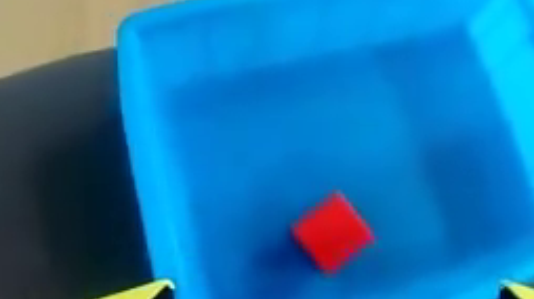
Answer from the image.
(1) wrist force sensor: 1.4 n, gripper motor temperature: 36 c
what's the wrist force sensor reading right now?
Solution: the wrist force sensor reads 1.4 n.
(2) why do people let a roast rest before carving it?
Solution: resting helps the meat hold on to its juices when it's cut.
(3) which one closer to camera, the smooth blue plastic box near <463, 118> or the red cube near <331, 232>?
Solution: red cube
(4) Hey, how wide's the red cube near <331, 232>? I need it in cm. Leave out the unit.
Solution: 3.2
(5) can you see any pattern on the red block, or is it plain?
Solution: it looks plain
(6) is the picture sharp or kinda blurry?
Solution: kinda blurry
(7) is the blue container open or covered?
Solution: it's open, with no lid on top.
